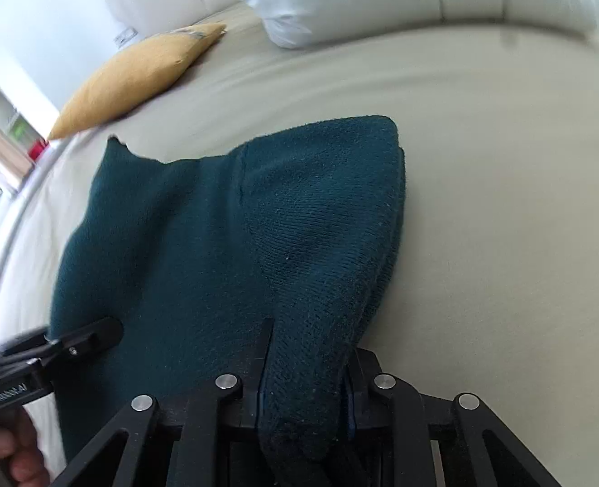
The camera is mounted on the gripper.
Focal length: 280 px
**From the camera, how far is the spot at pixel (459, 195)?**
17.7cm

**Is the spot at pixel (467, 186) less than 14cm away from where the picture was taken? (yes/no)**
no

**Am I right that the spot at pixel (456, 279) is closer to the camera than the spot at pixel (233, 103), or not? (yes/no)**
yes

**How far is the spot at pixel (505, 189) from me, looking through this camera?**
16.4cm

